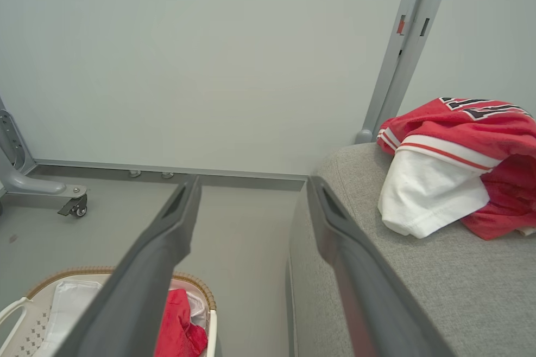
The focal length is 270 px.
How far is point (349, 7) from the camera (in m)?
0.539
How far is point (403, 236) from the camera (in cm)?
26.3
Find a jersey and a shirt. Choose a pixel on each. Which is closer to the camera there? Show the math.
Jersey: pixel (483, 150), depth: about 22.0 cm
Shirt: pixel (176, 324), depth: about 35.8 cm
Compare the depths: 22.0 < 35.8
Closer: jersey
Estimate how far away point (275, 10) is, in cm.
54.8
